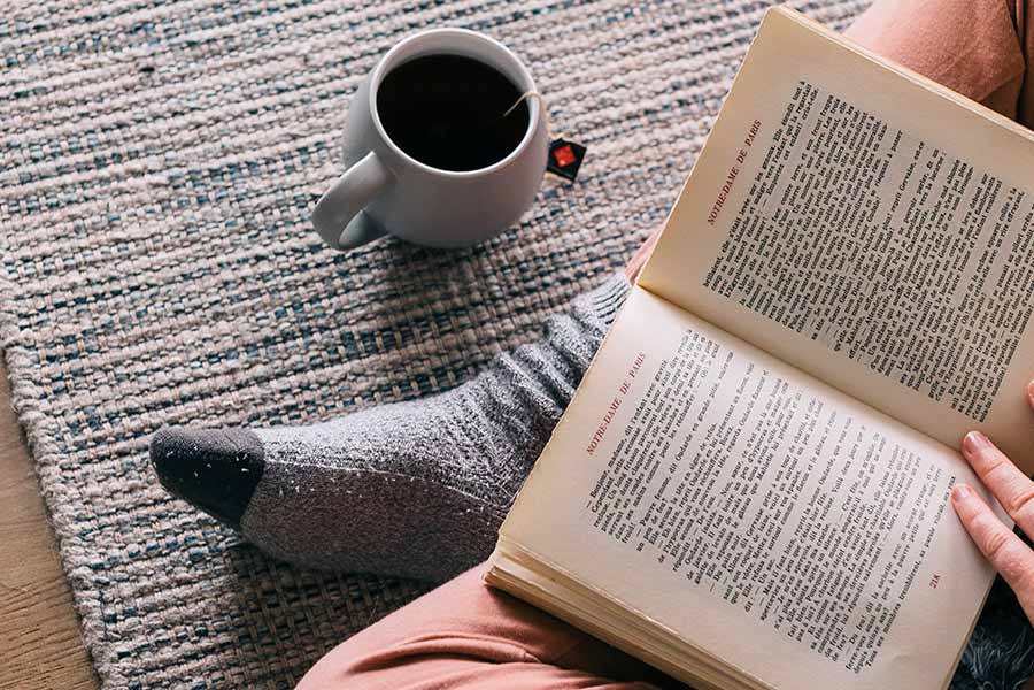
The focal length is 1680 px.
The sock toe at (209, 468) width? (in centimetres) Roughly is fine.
Close to 5 cm.

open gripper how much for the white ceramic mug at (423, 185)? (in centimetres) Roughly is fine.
About 12 cm.

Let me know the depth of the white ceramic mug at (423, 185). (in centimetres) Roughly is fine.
Roughly 78 cm.

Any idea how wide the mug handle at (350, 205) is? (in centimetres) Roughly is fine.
Around 3 cm, I'd say.

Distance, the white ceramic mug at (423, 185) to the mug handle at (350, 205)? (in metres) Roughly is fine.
Looks like 0.03 m.

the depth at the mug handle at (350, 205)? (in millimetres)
It's 782 mm away.

